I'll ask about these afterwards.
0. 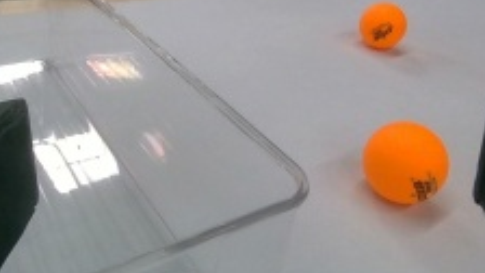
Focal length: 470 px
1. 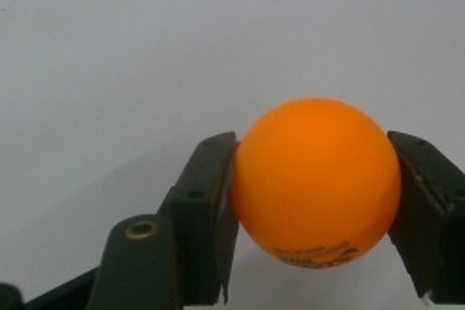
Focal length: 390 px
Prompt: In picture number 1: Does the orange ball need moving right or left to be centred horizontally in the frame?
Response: Left

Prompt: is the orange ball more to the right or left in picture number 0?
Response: Right

